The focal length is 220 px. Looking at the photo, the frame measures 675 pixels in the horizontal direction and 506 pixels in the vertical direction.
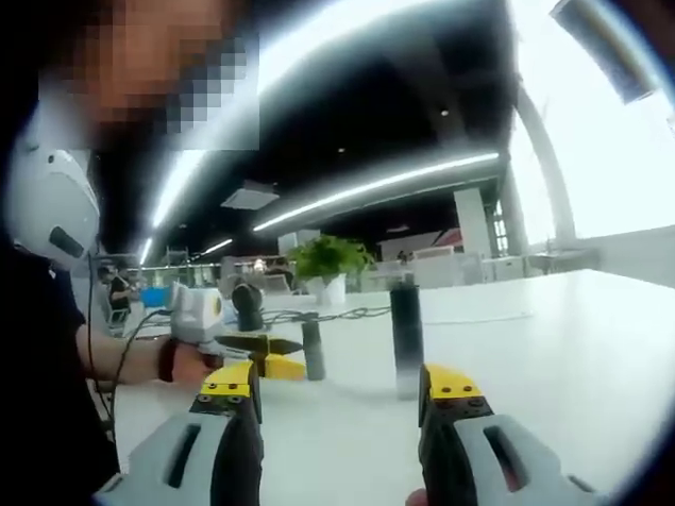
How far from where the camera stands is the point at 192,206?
12.454 feet

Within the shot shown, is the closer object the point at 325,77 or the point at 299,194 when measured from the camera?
the point at 325,77

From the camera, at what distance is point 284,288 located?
3241 mm

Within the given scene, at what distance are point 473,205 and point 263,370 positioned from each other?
5.26 meters

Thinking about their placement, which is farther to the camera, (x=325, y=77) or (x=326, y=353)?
(x=325, y=77)

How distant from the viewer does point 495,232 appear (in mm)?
4292

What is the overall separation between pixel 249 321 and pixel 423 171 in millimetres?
3815

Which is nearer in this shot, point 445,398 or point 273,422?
point 445,398

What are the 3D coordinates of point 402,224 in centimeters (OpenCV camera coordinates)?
(145.3, -64.0, 490.3)

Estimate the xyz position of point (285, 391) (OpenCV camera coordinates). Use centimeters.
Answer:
(-6.8, 17.5, 24.1)

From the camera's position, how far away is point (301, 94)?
1928 millimetres

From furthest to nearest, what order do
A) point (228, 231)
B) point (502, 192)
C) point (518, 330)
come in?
point (228, 231)
point (502, 192)
point (518, 330)

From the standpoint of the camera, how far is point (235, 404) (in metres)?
0.06

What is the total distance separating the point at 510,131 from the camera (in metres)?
2.31

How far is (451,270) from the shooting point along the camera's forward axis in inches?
47.91

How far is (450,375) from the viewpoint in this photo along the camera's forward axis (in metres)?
0.08

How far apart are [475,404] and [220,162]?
3.54 metres

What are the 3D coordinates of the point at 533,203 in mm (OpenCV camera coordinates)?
(2779, -745, 2260)

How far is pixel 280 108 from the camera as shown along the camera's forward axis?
2098 mm

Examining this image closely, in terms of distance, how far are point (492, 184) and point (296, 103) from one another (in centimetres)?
459.9

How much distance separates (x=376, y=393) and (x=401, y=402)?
1.39 inches

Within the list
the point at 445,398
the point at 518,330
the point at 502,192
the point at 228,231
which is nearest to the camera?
the point at 445,398

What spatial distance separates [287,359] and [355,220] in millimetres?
5060
